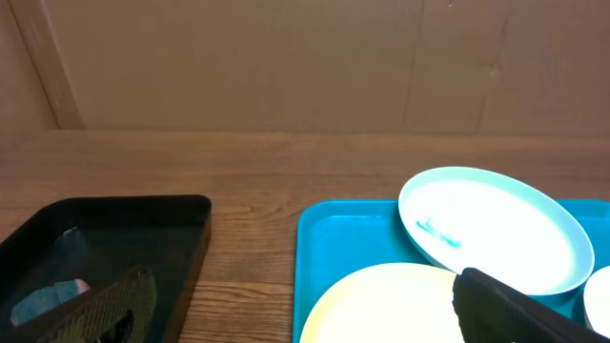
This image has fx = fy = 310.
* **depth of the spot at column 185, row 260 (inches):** 12.6
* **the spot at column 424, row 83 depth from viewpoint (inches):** 22.6
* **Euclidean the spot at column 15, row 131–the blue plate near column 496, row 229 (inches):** 32.2
